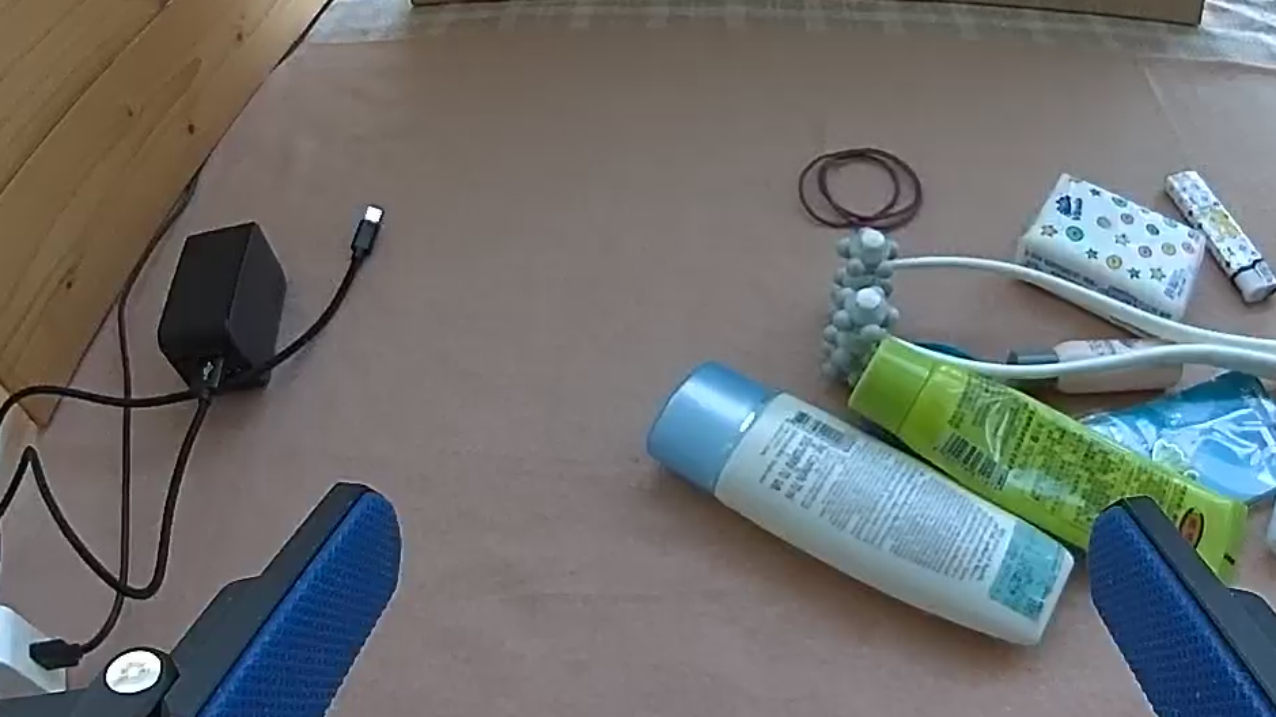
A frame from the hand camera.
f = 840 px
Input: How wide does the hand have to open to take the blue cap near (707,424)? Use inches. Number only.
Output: 1.1
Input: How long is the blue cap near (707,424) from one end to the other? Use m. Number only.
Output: 0.039
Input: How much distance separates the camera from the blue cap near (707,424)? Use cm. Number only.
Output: 26.9
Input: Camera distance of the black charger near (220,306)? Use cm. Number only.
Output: 28.7
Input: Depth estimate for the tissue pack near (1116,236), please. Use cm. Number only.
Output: 32.8
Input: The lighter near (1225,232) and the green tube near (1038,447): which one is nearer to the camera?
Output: green tube
